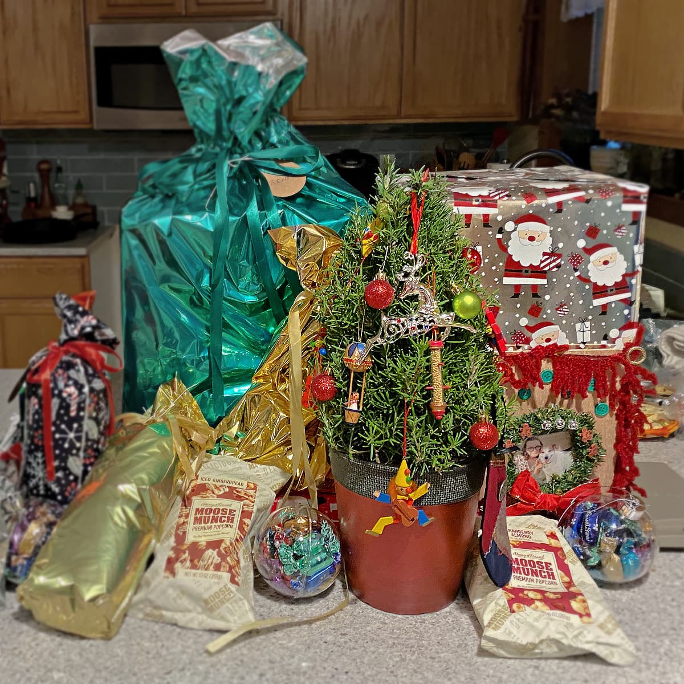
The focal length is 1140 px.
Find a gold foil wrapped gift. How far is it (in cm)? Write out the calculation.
Pixel: (273, 369)
Opposite edges: (269, 464), (308, 226)
Size in the image = √((308 - 269)² + (464 - 226)²) = 241 px
Actual size ≈ 30.7 cm
Depth = focal length · actual size / size in the image = 1140 · 30.7 / 241 = 145.2 cm
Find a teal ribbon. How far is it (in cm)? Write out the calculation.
Pixel: (253, 227)
Opposite edges: (216, 414), (269, 149)
Size in the image = √((269 - 216)² + (414 - 149)²) = 270 px
Actual size ≈ 34.5 cm
Depth = focal length · actual size / size in the image = 1140 · 34.5 / 270 = 145.7 cm
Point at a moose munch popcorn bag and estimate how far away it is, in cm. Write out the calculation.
Pixel: (210, 548)
Opposite edges: (174, 623), (249, 464)
Size in the image = √((249 - 174)² + (623 - 464)²) = 176 px
Actual size ≈ 19.7 cm
Depth = focal length · actual size / size in the image = 1140 · 19.7 / 176 = 127.6 cm
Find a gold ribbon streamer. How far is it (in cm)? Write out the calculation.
Pixel: (295, 471)
Opposite edges: (279, 623), (306, 290)
Size in the image = √((306 - 279)² + (623 - 290)²) = 334 px
Actual size ≈ 40.8 cm
Depth = focal length · actual size / size in the image = 1140 · 40.8 / 334 = 139.3 cm
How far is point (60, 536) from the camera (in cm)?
119.0
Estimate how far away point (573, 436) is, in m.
1.430
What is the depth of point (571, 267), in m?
1.392
